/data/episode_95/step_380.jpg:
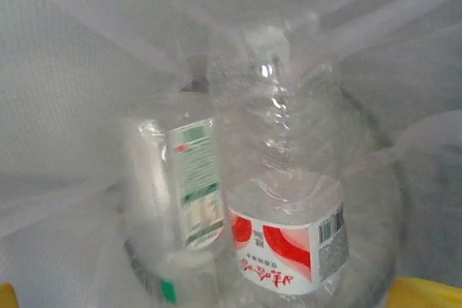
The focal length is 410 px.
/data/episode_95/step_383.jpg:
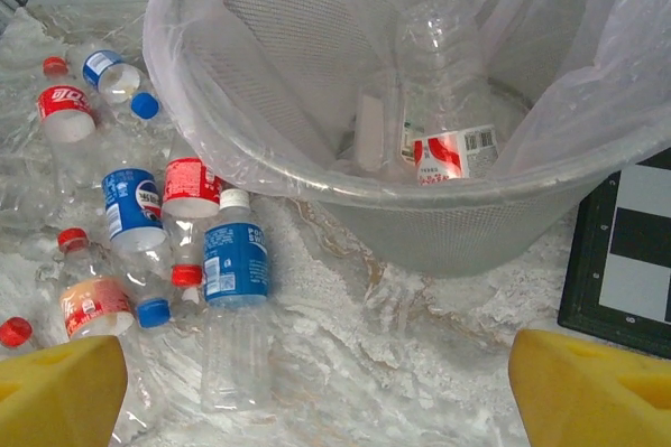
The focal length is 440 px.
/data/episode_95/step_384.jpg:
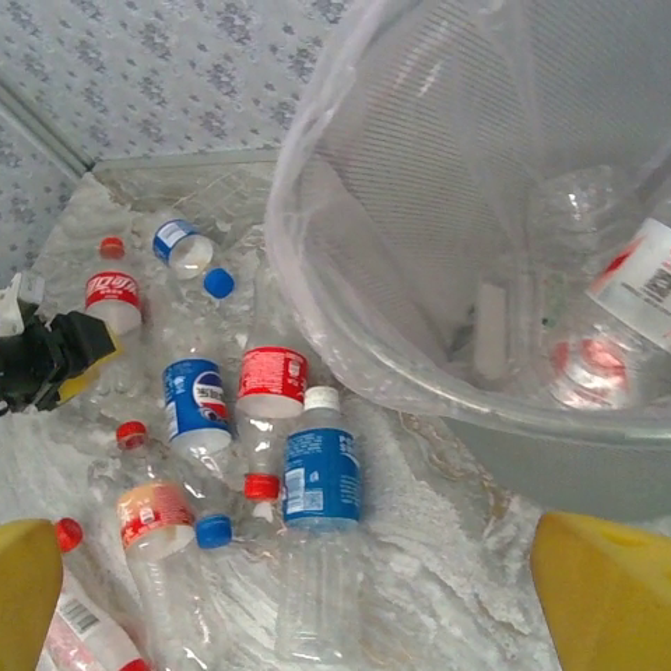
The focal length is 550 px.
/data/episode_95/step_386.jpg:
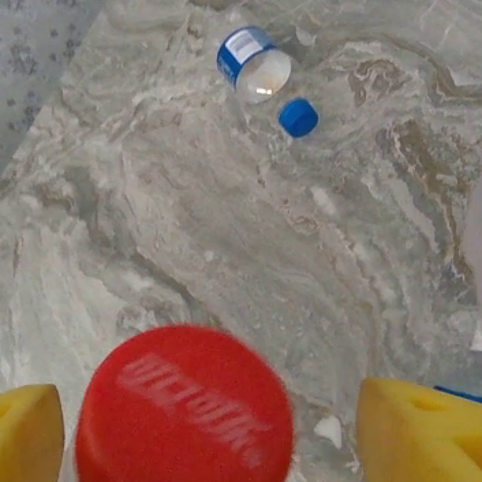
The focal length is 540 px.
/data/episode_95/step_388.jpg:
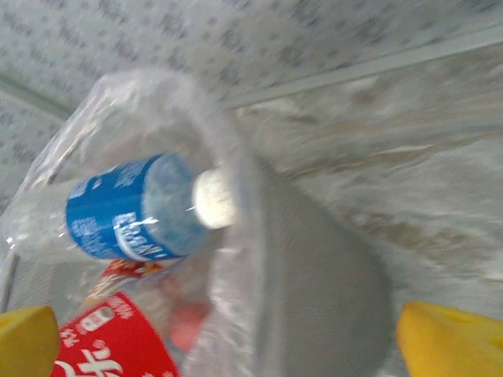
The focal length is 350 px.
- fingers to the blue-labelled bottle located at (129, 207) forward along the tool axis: 89 mm
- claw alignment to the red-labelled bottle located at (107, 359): left: 52 mm, down: 58 mm
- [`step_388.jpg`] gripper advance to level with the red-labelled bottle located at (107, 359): 34 mm
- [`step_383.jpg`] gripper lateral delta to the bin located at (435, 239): right: 63 mm
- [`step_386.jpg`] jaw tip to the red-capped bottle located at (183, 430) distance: 29 mm
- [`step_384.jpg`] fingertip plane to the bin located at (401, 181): 253 mm
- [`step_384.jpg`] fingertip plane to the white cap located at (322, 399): 329 mm
